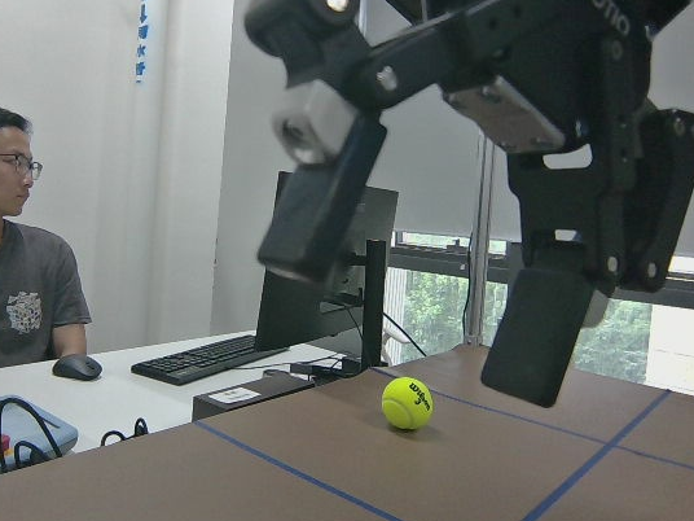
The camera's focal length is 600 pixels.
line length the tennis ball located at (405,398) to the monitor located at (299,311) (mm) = 361
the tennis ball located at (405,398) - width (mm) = 68
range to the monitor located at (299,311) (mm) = 1130
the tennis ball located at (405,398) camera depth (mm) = 803
